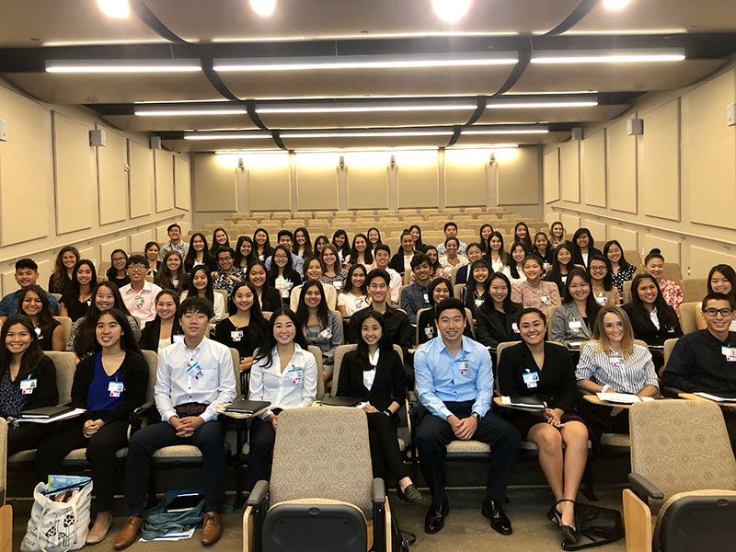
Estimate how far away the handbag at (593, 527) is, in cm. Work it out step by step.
Endpoints: (564, 538), (622, 538)
Actual size ≈ 30.2 cm
Apparent size = 622 - 564 = 58 px
Focal length ≈ 600 px
Distance from the camera = focal length * actual size / apparent size = 600 * 30.2 / 58 = 312.4 cm
